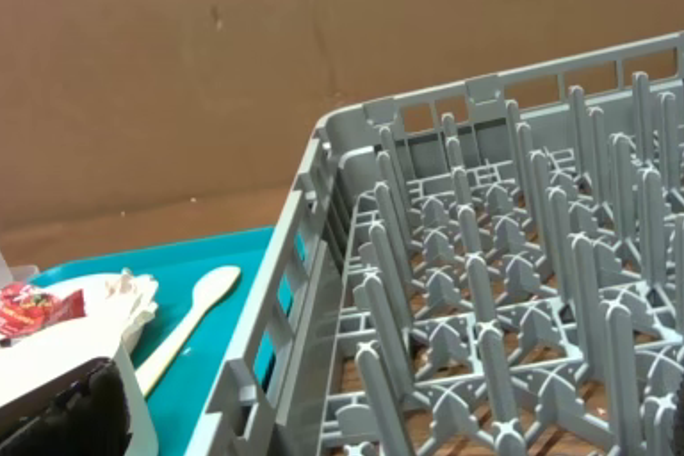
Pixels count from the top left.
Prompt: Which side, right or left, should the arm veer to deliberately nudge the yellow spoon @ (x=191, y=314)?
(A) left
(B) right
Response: A

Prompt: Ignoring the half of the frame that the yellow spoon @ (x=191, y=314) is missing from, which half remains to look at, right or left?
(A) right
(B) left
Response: B

